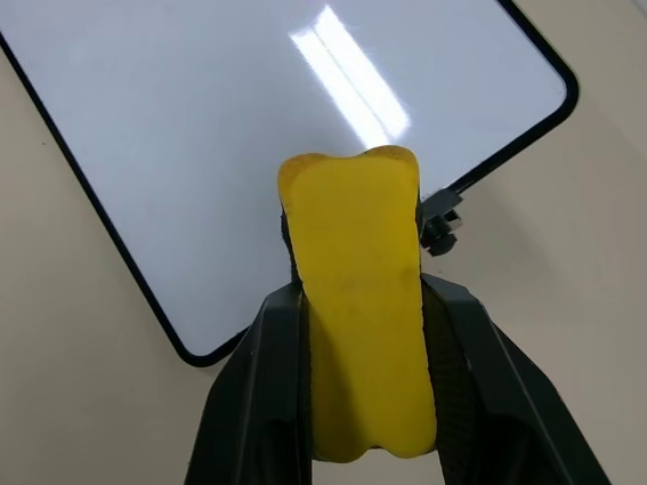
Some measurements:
> How far apart are the surface at (558, 442) and the eraser at (361, 317) in real space, point to point?
0.036 metres.
> So how far is the surface at (559, 104) from the surface at (368, 290)?
0.135 metres.
> Tell me the distance from the viewpoint to the surface at (321, 229).
0.090 metres.
> In this photo, does the eraser at (361, 317) lie less than 0.036 metres from the point the shot was taken from? (Y/N)
N.
